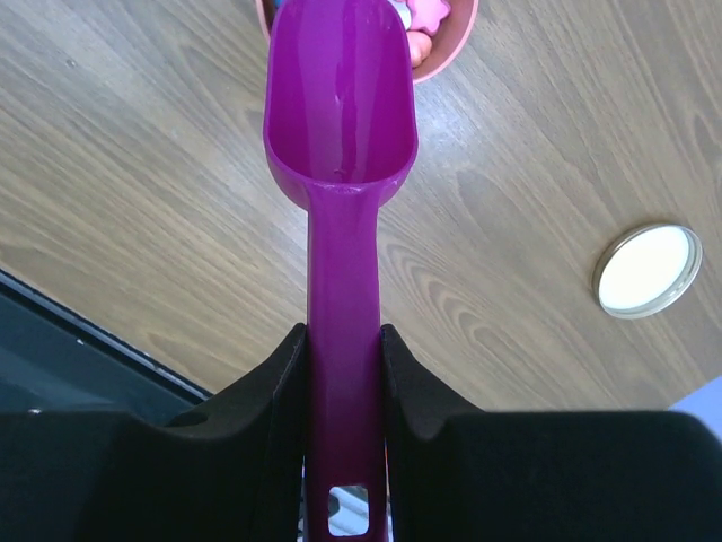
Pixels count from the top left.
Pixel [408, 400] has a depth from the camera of 0.083 m.
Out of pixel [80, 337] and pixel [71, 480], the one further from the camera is pixel [80, 337].
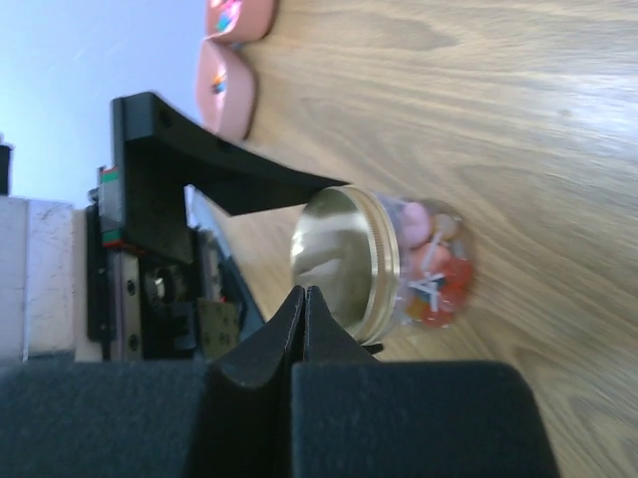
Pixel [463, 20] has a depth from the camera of 0.216 m.
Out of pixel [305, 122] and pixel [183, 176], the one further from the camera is pixel [305, 122].
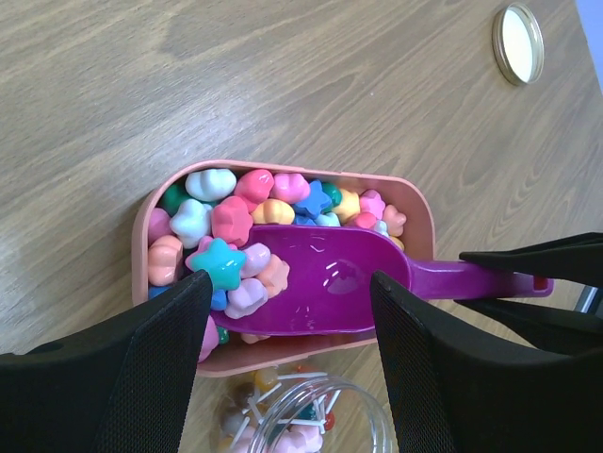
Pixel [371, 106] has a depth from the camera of 0.286 m.
